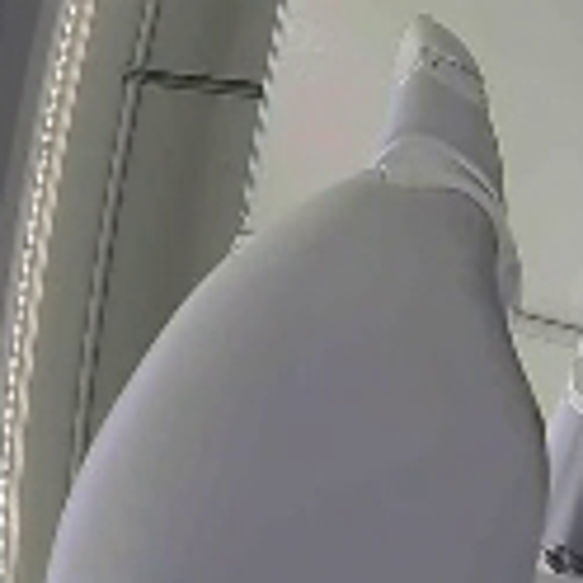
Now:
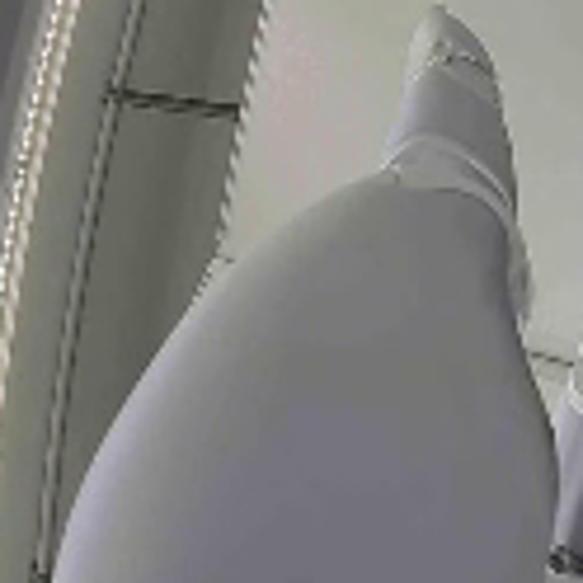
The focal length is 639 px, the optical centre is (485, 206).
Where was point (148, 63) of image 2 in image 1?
[167, 43]
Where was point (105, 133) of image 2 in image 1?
[127, 113]
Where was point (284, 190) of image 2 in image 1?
[308, 164]
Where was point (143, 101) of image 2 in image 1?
[164, 80]
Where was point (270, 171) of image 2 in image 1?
[288, 153]
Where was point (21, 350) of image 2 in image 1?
[46, 329]
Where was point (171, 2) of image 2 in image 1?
out of view
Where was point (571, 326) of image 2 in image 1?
out of view
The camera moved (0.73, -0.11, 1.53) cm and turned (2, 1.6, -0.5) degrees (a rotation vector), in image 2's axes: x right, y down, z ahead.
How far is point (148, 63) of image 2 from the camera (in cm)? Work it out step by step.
Match in image 1: (167, 43)
Lens distortion: too large to triangulate
Depth ≈ 172.2 cm
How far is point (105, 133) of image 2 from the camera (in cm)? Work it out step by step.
Match in image 1: (127, 113)
Lens distortion: too large to triangulate
Depth ≈ 167.7 cm
